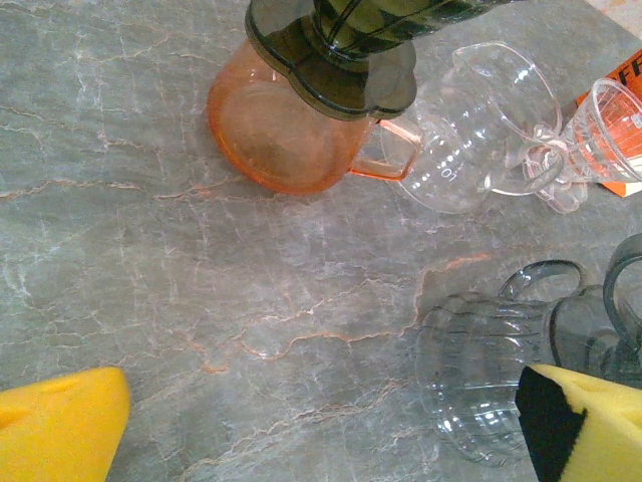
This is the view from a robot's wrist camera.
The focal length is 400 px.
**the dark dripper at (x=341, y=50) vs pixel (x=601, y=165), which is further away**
pixel (x=601, y=165)

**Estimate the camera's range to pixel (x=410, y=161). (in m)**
roughly 0.237 m

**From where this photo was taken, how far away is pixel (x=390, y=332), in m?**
roughly 0.263 m

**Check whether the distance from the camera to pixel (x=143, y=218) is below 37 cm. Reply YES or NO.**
YES

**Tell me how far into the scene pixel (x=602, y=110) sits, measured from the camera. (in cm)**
roughly 37.9 cm

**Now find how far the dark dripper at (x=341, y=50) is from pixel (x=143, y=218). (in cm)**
roughly 13.5 cm

